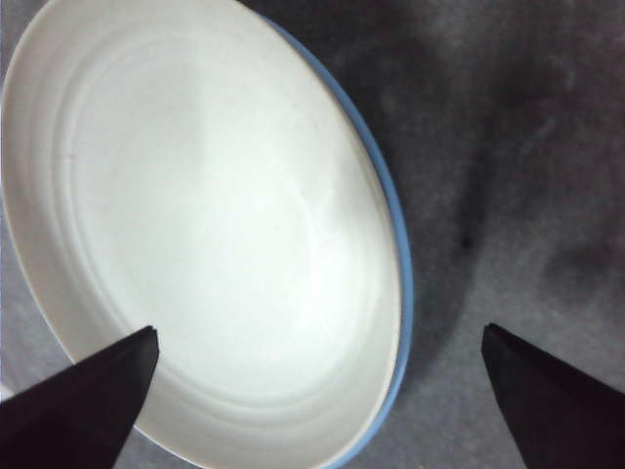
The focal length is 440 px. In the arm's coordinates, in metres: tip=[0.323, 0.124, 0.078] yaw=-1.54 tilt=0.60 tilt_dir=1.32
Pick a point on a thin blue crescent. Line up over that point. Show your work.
Thin blue crescent: pixel (406, 278)
Where the gripper would land: (388, 295)
Gap right in the picture: about 0.007 m
Gap up in the picture: about 0.008 m
Picture right, in the arm's axes = (cos(yaw), sin(yaw)) = (cos(-1.54), sin(-1.54)) = (0.031, -1.000)
Picture up, in the arm's axes = (-sin(yaw), cos(yaw)) = (1.000, 0.031)
Move = gap right * picture right + gap up * picture up = 0.007 * (0.031, -1.000) + 0.008 * (1.000, 0.031) = (0.008, -0.007) m
Target = tip + move = (0.323, 0.124) + (0.008, -0.007) = (0.331, 0.117) m
Distance to move = sqrt(0.008^2 + (-0.007)^2) = 0.011 m
Already lined up (within 0.02 m)? 0.011 < 0.02, so yes
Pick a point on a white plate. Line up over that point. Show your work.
White plate: pixel (206, 225)
Where the gripper would land: (388, 295)
Gap right in the picture: about -0.091 m
Gap up in the picture: about 0.015 m
Picture right, in the arm's axes = (cos(yaw), sin(yaw)) = (cos(-1.54), sin(-1.54)) = (0.031, -1.000)
Picture up, in the arm's axes = (-sin(yaw), cos(yaw)) = (1.000, 0.031)
Move = gap right * picture right + gap up * picture up = -0.091 * (0.031, -1.000) + 0.015 * (1.000, 0.031) = (0.012, 0.091) m
Target = tip + move = (0.323, 0.124) + (0.012, 0.091) = (0.335, 0.215) m
Distance to move = sqrt(0.012^2 + 0.091^2) = 0.092 m
Already lined up (within 0.02 m)? 0.092 >= 0.02, so no
